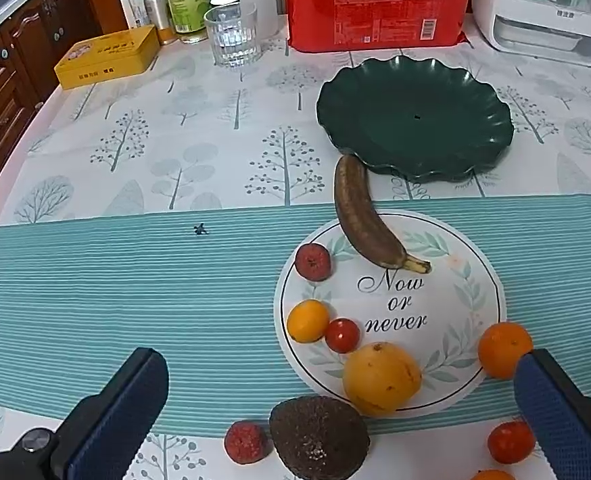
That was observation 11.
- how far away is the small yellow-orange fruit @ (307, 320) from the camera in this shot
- The range from the camera to the small yellow-orange fruit @ (307, 320) is 32.0 cm.
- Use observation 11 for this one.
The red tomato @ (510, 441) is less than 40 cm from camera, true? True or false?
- True.
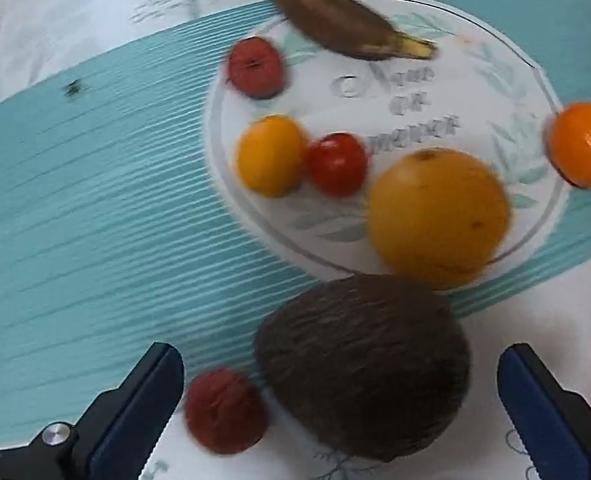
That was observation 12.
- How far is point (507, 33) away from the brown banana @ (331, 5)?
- Going straight from point (507, 33) to the brown banana @ (331, 5) covers 12.4 cm.
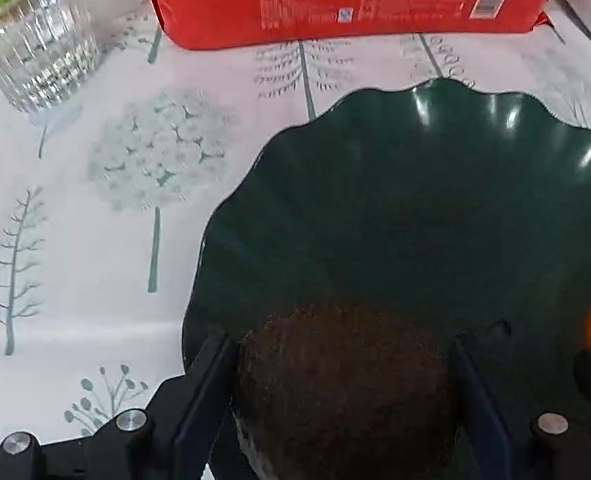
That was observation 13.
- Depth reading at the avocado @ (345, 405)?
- In camera coordinates, the avocado @ (345, 405) has a depth of 8.4 cm.
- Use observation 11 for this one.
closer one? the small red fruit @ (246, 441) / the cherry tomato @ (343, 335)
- Between the small red fruit @ (246, 441) and the cherry tomato @ (343, 335), the one that comes first in depth is the small red fruit.
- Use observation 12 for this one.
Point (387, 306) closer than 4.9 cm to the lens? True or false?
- False.
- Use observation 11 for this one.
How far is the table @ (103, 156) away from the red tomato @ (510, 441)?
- Taking depth into account, the table @ (103, 156) and the red tomato @ (510, 441) are 55.1 cm apart.
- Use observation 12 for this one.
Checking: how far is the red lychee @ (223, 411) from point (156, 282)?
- The actual distance between the red lychee @ (223, 411) and point (156, 282) is close to 7.2 cm.
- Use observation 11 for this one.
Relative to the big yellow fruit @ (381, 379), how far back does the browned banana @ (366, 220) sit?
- Subtracting the depth of the big yellow fruit @ (381, 379) from that of the browned banana @ (366, 220) gives 9.9 cm.
